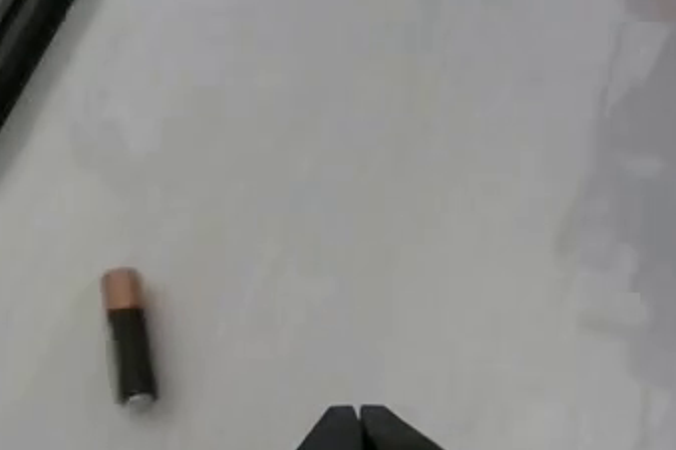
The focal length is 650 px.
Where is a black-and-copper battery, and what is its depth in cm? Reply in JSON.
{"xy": [122, 283], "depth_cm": 22.6}
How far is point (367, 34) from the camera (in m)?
0.27
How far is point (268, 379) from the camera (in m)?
0.22
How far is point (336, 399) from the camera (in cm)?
21.2
